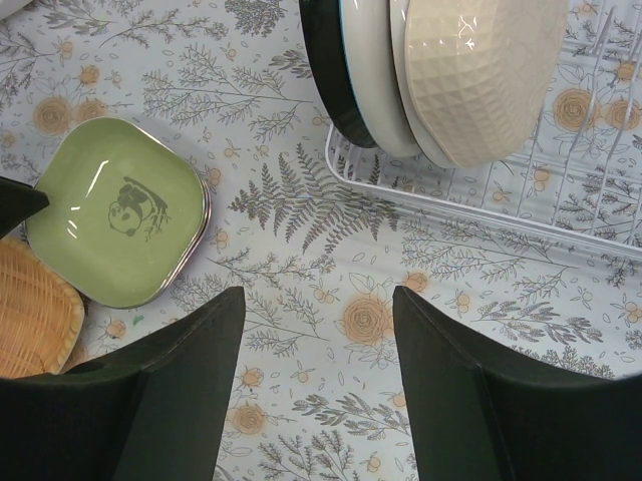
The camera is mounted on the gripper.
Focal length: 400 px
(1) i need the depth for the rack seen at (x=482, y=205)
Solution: Roughly 0.350 meters from the viewpoint.
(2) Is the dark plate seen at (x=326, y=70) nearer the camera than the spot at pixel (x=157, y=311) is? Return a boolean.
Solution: true
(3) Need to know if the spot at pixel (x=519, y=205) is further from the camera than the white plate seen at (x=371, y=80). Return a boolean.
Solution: true
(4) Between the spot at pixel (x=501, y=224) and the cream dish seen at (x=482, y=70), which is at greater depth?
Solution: the spot at pixel (x=501, y=224)
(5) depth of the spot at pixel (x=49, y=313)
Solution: The spot at pixel (x=49, y=313) sits about 0.362 meters away.
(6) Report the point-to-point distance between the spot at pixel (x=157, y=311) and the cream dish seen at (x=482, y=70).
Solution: 0.331 meters or so.
